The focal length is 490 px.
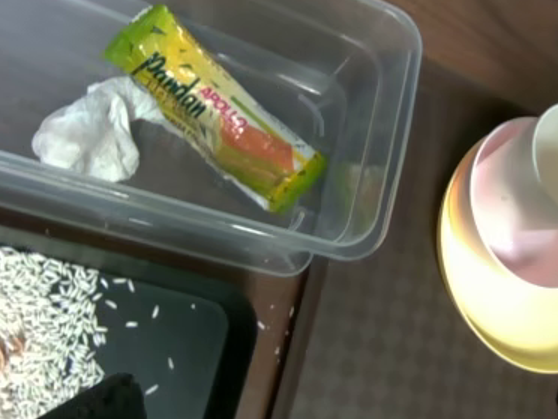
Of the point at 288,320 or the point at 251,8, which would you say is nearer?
the point at 251,8

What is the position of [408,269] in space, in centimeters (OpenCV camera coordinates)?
(9.1, 4.2, 33.2)

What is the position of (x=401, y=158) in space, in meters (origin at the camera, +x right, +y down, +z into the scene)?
(0.058, -0.024, 0.227)

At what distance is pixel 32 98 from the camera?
301 millimetres

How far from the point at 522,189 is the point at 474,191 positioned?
0.043m

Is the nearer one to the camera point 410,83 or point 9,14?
point 410,83

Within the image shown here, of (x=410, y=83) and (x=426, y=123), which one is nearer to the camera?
(x=410, y=83)

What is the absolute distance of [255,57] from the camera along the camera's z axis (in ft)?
1.070

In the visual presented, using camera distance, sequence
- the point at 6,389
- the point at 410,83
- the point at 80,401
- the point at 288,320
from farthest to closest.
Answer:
the point at 288,320, the point at 6,389, the point at 410,83, the point at 80,401

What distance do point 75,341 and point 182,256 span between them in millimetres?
72

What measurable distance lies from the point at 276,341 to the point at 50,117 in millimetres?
174

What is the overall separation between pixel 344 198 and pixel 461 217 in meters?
0.090

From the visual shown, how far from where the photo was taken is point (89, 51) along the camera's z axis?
1.028ft

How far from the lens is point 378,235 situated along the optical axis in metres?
0.220

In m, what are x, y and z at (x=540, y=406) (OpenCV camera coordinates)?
(0.196, 0.148, 0.336)

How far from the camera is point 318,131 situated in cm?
33.2

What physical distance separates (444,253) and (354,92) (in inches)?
4.99

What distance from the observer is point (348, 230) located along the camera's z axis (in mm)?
236

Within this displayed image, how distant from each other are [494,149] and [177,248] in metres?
0.211

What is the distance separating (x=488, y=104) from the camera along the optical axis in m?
0.375

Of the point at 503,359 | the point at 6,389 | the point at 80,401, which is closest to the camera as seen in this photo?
the point at 80,401

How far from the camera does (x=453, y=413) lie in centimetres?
32.0

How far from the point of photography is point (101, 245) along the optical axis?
11.38 inches
